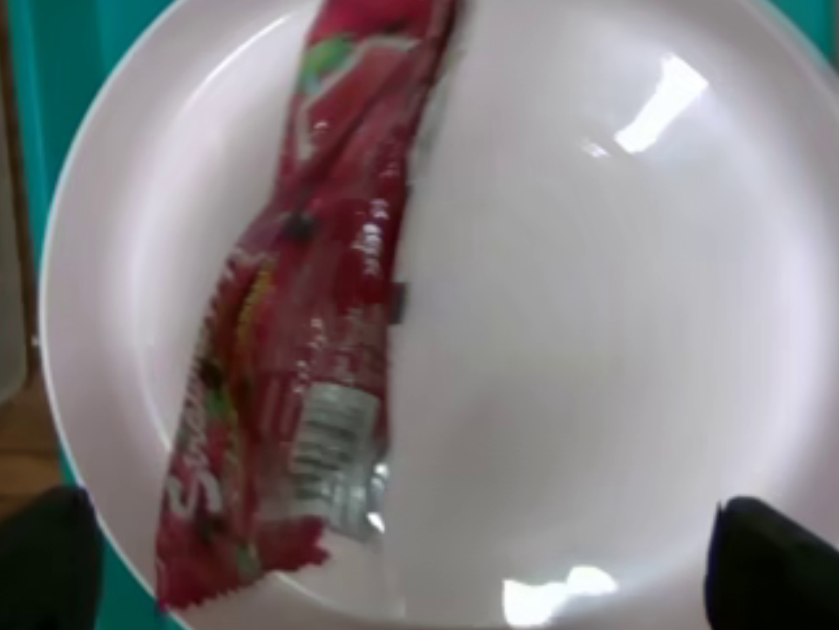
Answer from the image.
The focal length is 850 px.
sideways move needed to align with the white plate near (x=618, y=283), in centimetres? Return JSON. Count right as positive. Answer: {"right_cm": 4.8}
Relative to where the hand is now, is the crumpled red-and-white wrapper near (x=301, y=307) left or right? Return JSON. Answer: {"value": "left"}
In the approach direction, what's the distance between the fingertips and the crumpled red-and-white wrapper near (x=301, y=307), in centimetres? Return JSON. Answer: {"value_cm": 8.6}
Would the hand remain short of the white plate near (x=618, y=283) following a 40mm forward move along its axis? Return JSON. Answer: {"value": true}
